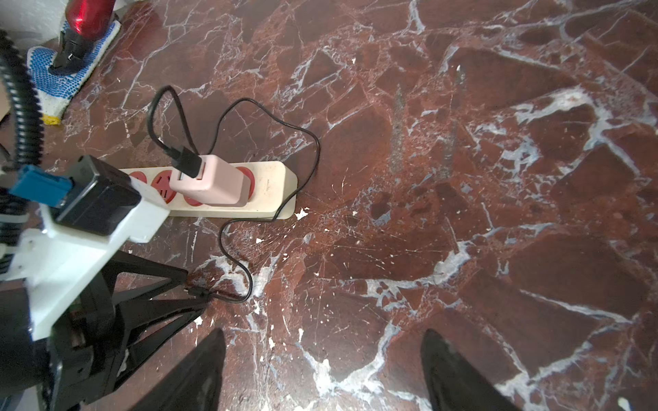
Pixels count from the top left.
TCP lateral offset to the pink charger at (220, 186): left: 0.076 meters
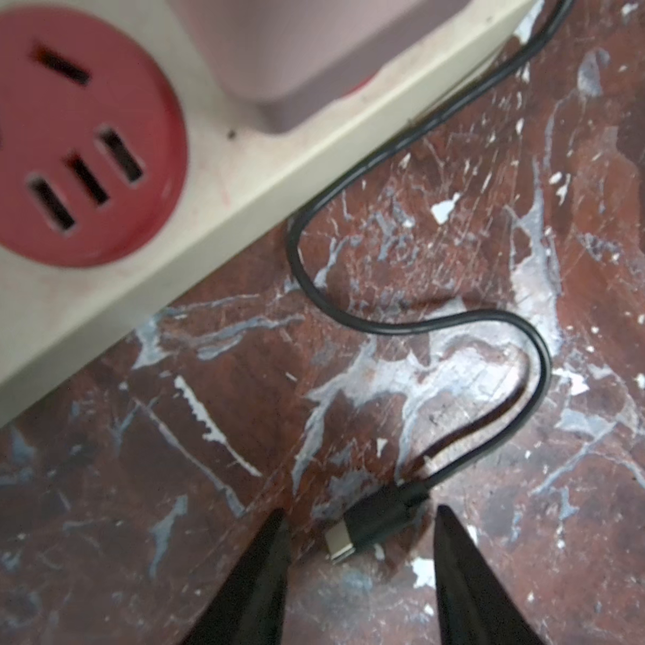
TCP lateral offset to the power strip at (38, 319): left: 0.053 meters
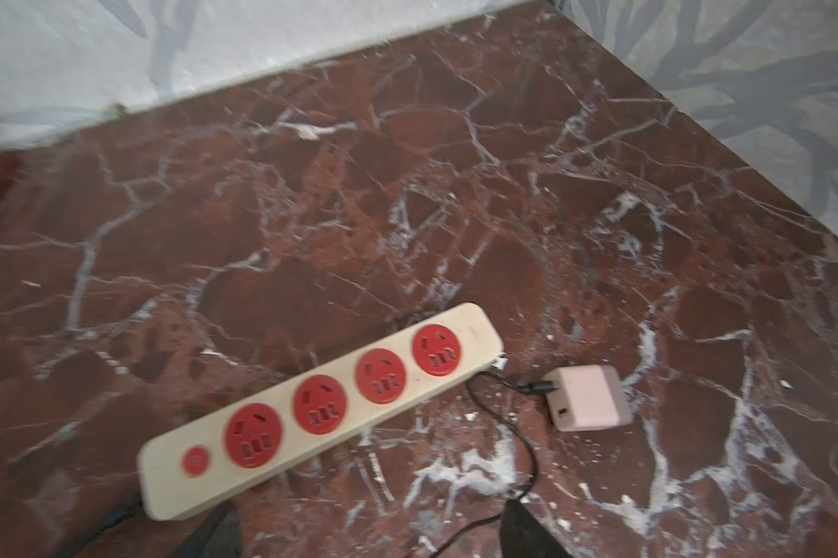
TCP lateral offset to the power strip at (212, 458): left: 0.094 meters
